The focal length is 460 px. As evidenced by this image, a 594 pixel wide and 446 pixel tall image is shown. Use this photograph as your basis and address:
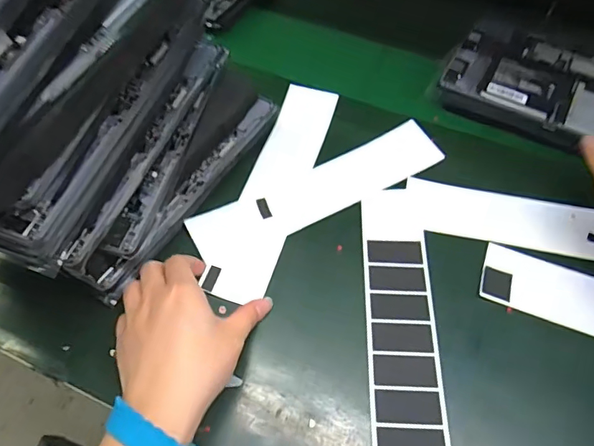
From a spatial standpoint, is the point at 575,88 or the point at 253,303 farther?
the point at 575,88

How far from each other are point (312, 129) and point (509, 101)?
0.221 meters

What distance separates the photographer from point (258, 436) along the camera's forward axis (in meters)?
0.339

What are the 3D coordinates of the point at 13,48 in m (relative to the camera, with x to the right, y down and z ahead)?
(-0.153, -0.094, 0.249)

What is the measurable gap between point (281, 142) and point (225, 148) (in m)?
0.068

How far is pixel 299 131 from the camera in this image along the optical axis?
0.505 m

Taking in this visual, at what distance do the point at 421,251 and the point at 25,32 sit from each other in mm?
340

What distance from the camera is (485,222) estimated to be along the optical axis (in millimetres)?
438

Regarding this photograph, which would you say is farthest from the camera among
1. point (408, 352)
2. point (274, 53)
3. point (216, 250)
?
point (274, 53)

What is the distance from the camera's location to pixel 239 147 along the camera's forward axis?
0.458 meters

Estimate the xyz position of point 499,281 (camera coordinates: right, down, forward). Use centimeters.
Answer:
(18.0, 5.2, 40.9)

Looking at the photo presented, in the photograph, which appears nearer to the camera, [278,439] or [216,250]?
[278,439]

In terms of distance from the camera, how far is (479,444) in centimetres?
34.3

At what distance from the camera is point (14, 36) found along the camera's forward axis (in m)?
0.249

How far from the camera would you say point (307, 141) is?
0.497 metres

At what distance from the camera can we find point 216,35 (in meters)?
0.580

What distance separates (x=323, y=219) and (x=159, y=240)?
15.3 cm

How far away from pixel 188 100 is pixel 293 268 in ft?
0.595

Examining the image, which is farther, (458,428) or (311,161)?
(311,161)

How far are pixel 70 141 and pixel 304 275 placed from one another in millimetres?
216

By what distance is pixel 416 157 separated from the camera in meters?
0.481

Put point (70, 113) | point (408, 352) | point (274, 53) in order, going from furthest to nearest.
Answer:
point (274, 53) > point (408, 352) > point (70, 113)

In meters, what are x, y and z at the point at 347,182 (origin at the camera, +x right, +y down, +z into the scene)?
(0.051, -0.041, 0.468)
